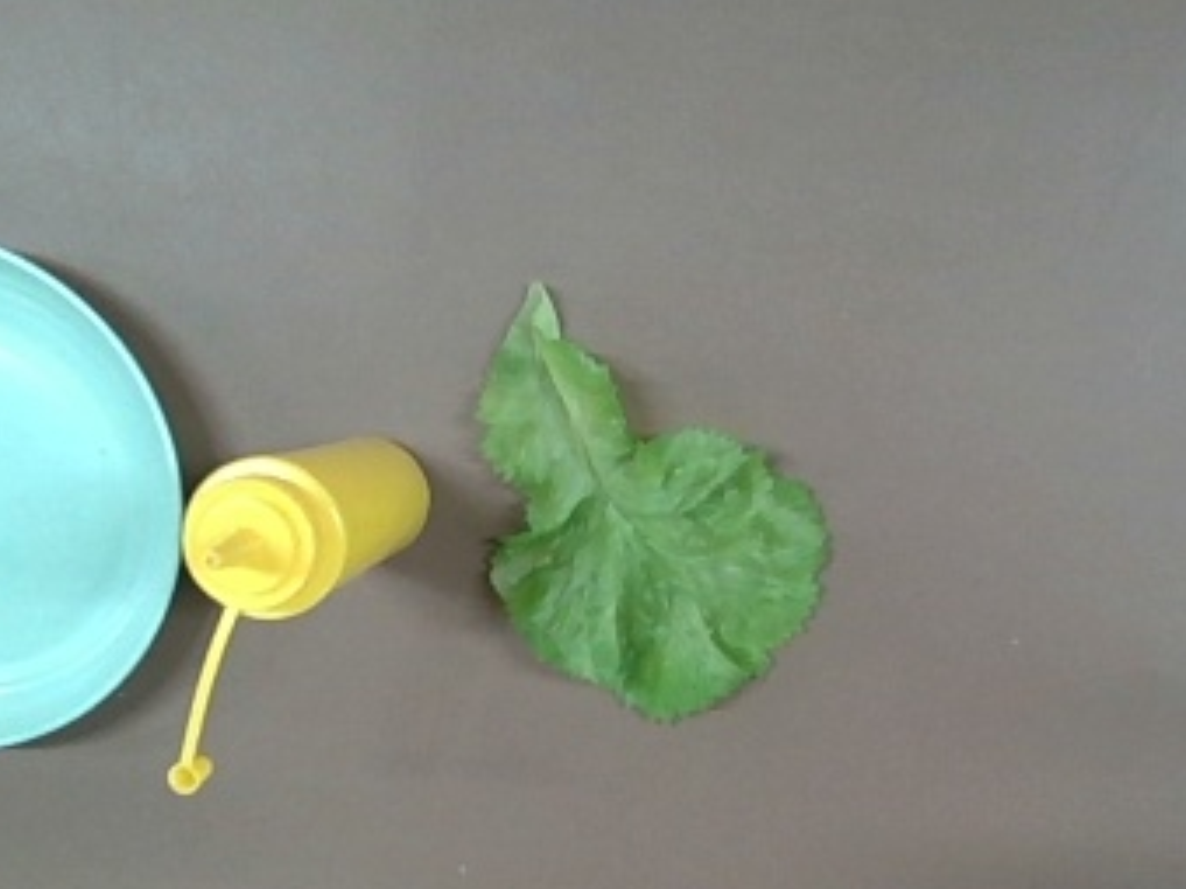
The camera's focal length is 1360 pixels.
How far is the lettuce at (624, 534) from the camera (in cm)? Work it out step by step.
Physical size ≈ 14.3 cm
Endpoints: (480, 427), (778, 648)
Size in pixels = sqrt((778 - 480)^2 + (648 - 427)^2) = 371 px
Depth = focal length * physical size / size in pixels = 1360 * 14.3 / 371 = 52.4 cm
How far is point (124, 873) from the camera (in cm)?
56.7
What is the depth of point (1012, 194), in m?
0.500
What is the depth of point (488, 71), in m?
0.496
